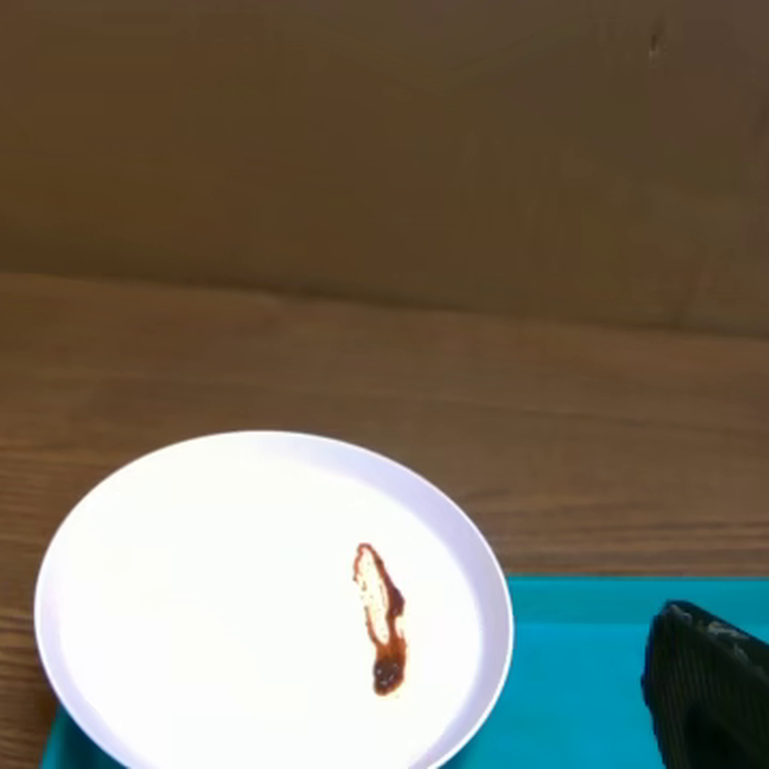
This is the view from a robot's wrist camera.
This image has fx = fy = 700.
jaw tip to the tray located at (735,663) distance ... 0.052 meters
